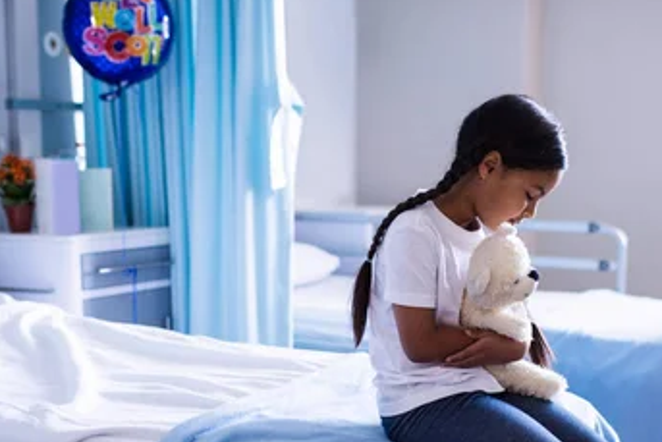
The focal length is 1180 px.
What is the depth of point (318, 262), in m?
4.426
